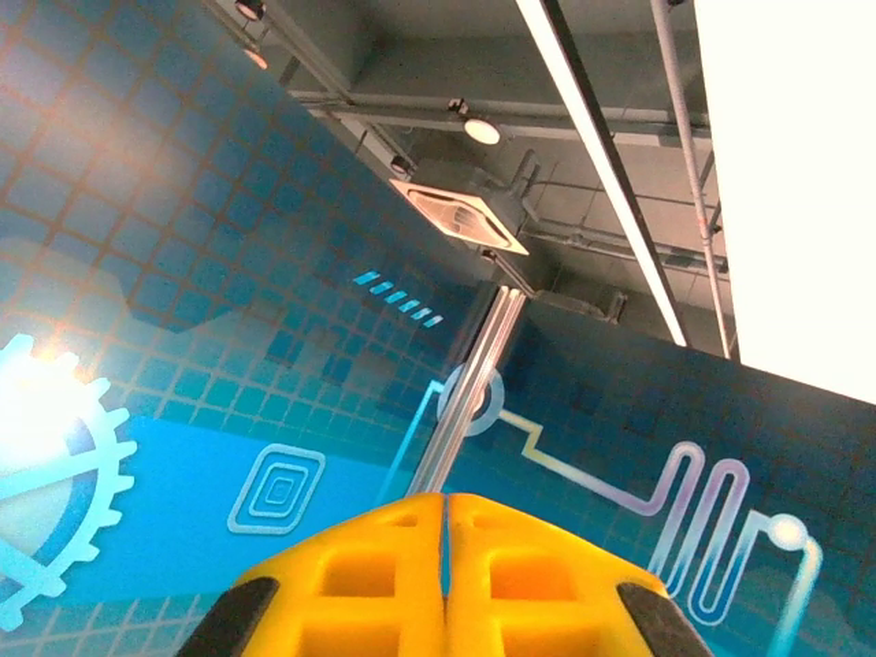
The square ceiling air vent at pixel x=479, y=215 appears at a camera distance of 360.3 cm.
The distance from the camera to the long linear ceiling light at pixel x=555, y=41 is 178.6 cm.
